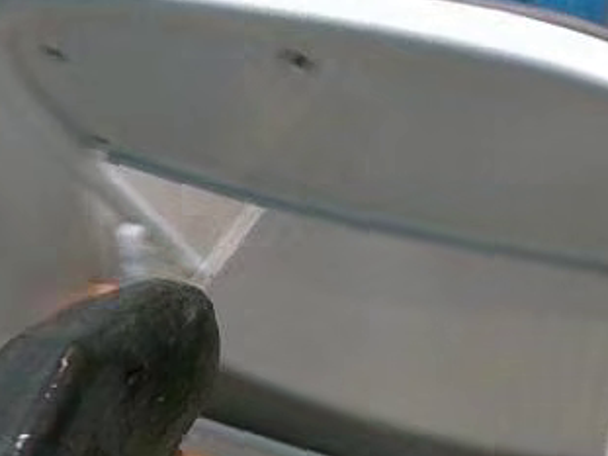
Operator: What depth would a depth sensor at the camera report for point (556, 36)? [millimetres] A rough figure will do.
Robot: approximately 284 millimeters
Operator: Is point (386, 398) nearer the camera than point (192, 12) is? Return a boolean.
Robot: false
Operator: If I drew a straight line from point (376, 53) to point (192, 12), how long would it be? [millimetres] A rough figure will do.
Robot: approximately 78 millimeters
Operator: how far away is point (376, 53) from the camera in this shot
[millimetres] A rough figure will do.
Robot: approximately 308 millimeters
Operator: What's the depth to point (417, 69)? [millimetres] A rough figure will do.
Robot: approximately 306 millimeters
